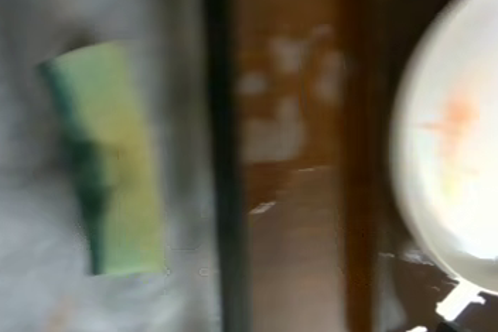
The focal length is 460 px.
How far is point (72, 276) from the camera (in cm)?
23.3
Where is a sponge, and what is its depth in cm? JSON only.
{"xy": [87, 74], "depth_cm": 17.3}
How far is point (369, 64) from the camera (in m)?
0.248
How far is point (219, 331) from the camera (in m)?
0.253
